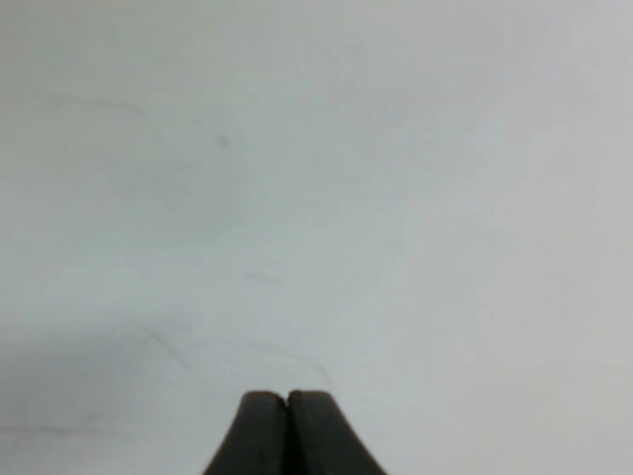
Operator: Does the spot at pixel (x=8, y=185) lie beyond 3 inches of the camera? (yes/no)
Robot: Yes
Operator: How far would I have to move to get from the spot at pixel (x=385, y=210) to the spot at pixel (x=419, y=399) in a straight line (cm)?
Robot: Roughly 4.7 centimetres
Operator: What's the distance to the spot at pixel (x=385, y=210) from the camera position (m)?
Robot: Roughly 0.148 metres
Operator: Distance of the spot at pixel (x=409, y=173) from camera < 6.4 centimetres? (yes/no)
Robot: No
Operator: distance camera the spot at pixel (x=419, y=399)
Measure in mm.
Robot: Roughly 170 millimetres
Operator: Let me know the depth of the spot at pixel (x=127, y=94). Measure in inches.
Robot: Roughly 5.1 inches
